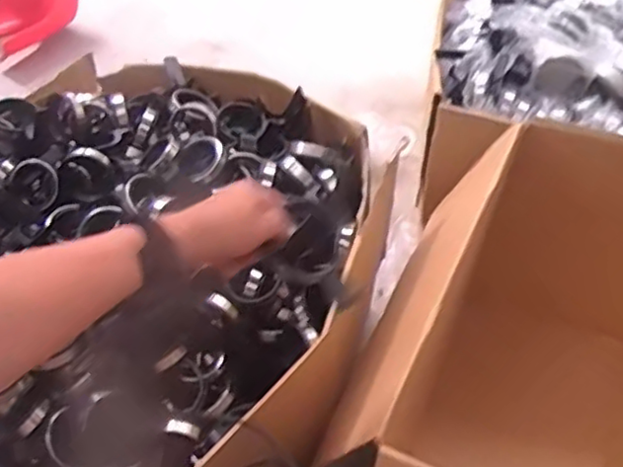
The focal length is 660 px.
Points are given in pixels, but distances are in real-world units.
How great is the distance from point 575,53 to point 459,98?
0.482 feet

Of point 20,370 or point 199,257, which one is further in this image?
point 199,257

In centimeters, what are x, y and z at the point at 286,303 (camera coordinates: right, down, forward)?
(-3.4, 8.9, 84.6)

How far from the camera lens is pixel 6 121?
2.920 ft

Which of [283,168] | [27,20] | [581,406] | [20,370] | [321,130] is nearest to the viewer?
[20,370]

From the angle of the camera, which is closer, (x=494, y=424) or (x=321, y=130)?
(x=321, y=130)

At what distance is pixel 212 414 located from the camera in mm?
769

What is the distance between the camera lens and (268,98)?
101.1 centimetres

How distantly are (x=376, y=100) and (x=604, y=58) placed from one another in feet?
2.33

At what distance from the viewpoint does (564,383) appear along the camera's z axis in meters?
1.06

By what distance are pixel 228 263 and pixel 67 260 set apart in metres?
0.15

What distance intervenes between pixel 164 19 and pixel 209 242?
1.66 metres

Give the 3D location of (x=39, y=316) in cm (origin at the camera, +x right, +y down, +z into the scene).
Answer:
(-17.1, 5.3, 39.6)

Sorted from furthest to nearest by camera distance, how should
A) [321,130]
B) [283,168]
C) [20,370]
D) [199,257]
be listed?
[321,130] > [283,168] > [199,257] > [20,370]

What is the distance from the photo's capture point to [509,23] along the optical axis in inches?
37.19

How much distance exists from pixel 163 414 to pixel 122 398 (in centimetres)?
5.1

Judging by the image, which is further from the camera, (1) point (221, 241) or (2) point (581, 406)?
(2) point (581, 406)

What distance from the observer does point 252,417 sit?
1.940 feet

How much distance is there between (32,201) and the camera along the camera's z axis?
0.89 meters

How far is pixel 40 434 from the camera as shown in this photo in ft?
2.31

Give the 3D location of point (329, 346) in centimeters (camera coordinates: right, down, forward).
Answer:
(1.5, 11.1, 66.8)

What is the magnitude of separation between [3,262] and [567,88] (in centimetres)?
77.8

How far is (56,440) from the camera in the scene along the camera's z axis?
28.13 inches
